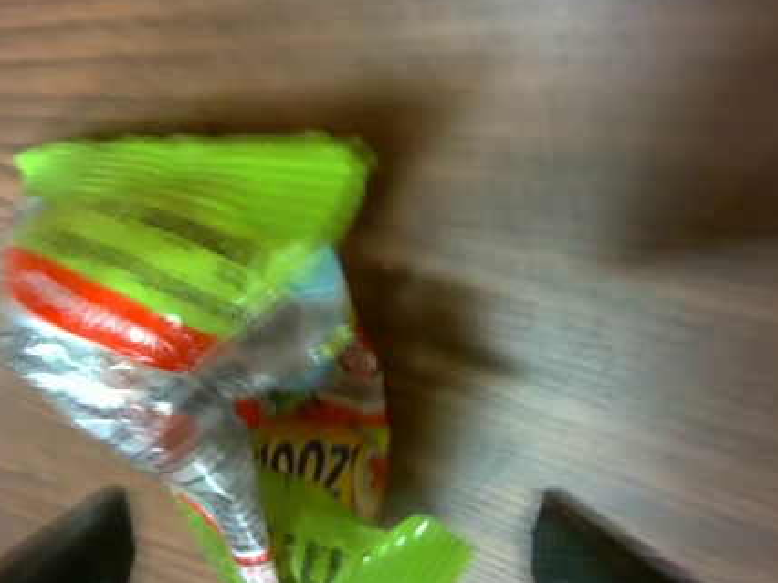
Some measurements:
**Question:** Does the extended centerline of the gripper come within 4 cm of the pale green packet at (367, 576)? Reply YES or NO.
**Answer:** YES

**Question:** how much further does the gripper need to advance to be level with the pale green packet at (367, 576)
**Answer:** ~1.1 cm

